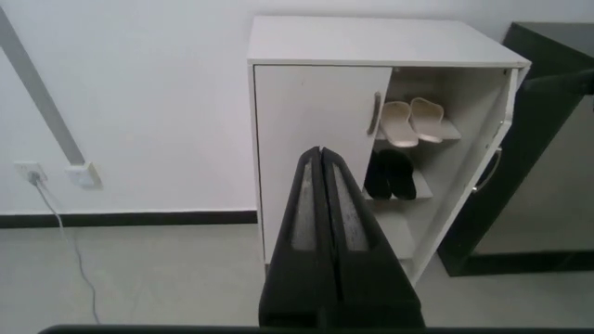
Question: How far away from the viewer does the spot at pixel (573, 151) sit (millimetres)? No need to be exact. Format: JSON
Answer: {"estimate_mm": 715}

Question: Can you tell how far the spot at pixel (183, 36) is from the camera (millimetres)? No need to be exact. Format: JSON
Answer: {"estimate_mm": 748}

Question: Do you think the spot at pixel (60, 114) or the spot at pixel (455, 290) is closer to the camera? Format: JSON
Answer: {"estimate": "spot at pixel (60, 114)"}

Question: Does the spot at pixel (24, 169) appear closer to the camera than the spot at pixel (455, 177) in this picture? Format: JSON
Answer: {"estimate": false}

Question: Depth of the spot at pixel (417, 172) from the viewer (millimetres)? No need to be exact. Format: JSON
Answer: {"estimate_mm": 966}

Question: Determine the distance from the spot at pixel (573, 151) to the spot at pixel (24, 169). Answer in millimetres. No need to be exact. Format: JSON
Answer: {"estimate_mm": 1537}

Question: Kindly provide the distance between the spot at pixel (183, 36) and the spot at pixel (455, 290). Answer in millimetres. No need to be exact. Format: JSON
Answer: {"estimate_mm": 1163}

